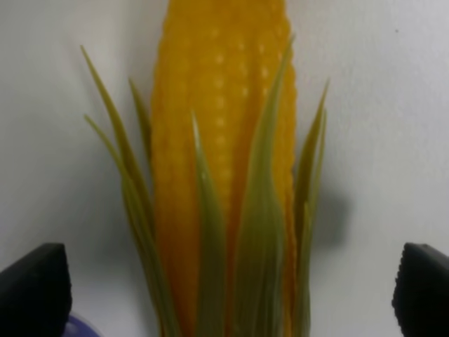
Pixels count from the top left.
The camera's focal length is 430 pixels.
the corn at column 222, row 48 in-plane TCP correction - left by 0.4 centimeters, up by 6.3 centimeters
